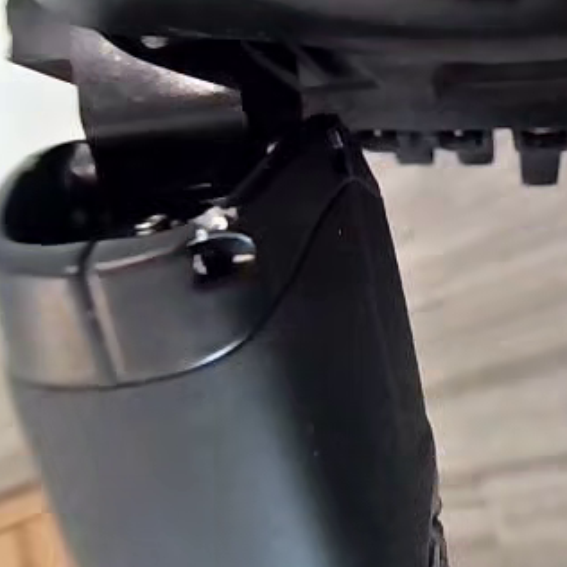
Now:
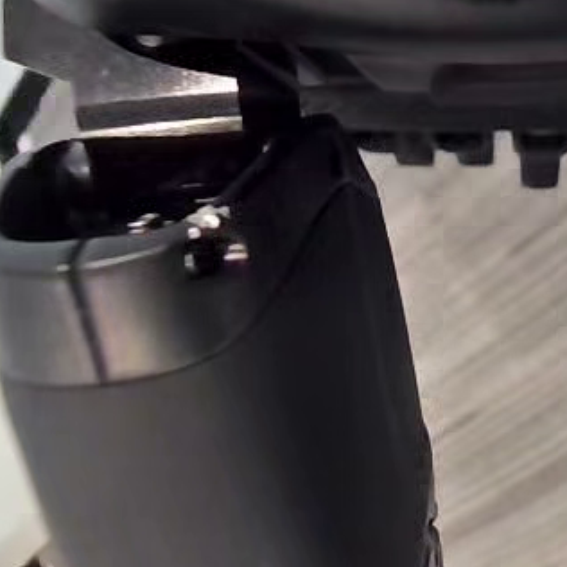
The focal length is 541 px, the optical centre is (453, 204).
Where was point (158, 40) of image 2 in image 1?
on the gripper
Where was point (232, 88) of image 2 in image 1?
moved
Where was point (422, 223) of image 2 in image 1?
hidden
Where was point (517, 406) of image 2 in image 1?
[456, 282]
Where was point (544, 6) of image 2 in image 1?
on the gripper
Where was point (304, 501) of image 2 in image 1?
on the gripper
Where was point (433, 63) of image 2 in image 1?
on the gripper
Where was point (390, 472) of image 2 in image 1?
on the gripper
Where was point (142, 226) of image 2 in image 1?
on the gripper
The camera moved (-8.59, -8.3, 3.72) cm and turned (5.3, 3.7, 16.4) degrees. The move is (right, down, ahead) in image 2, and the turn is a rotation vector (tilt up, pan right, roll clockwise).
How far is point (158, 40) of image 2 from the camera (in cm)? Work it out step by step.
Match in image 1: it moves with the camera, so can't triangulate
Depth ≈ 6.0 cm
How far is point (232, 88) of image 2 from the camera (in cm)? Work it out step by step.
Match in image 1: it moved, so can't triangulate
Depth ≈ 6.0 cm
